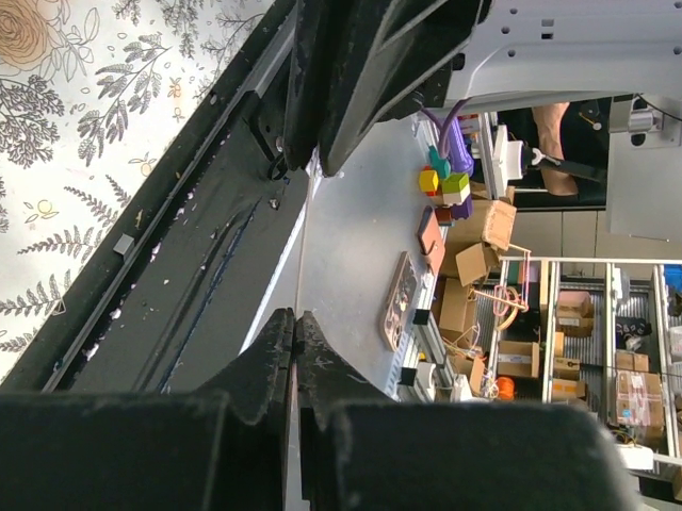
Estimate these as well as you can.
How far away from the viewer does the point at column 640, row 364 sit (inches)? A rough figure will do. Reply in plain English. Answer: From the viewpoint of this photo, the point at column 640, row 364 is 148 in away.
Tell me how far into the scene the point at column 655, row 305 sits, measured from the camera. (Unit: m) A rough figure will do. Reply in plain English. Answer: Measured from the camera, the point at column 655, row 305 is 4.02 m away.
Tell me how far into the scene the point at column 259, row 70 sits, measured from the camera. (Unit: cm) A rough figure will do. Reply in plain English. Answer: Looking through the camera, the point at column 259, row 70 is about 40 cm away.
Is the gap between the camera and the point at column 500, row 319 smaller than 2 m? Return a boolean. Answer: False
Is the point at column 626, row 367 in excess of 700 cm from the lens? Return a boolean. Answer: False
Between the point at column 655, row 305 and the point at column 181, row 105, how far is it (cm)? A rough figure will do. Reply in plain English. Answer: A straight line from the point at column 181, row 105 to the point at column 655, row 305 would be 462 cm long.
